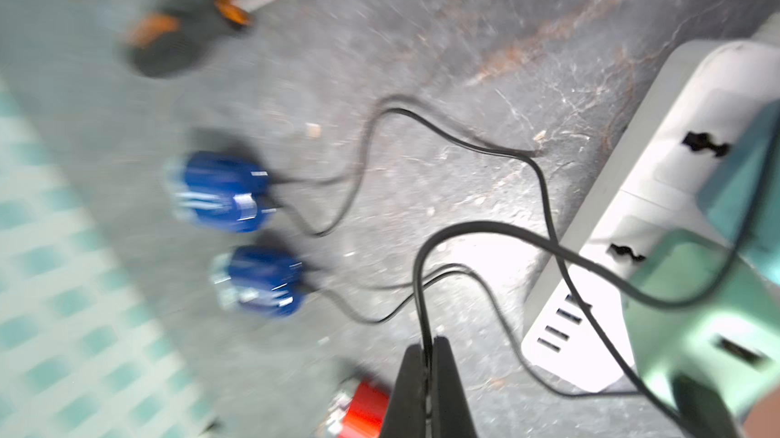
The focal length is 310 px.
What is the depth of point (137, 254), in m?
0.36
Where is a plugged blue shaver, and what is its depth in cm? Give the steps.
Pixel: (221, 185)
Endpoints: (212, 227), (229, 155)
Size in the image = √((229 - 212)² + (227 - 155)²) = 74 px
Actual size ≈ 5.3 cm
Depth = focal length · actual size / size in the image = 310 · 5.3 / 74 = 22.2 cm
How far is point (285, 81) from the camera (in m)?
0.20
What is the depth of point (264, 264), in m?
0.24
